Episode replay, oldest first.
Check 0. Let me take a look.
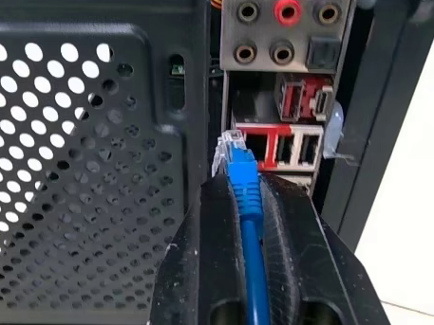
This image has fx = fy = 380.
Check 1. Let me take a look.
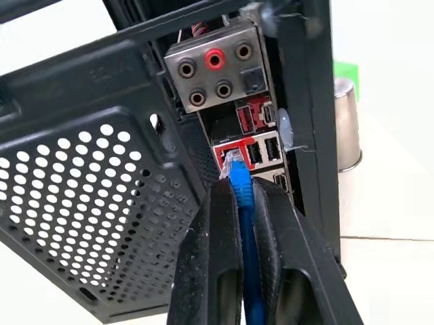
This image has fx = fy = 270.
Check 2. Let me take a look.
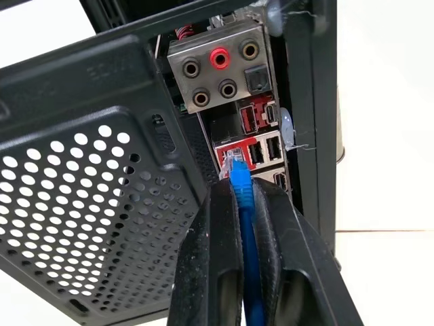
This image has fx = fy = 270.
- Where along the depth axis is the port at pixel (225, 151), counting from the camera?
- 12.2 cm.
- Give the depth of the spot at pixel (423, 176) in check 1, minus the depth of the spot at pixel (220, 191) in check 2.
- 14.3 cm.
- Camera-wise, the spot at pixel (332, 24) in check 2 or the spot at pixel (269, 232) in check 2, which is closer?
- The spot at pixel (269, 232) in check 2.
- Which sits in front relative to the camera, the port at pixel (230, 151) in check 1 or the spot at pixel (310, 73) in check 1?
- The spot at pixel (310, 73) in check 1.
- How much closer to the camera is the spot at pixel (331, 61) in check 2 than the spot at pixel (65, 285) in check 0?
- 6.7 cm.
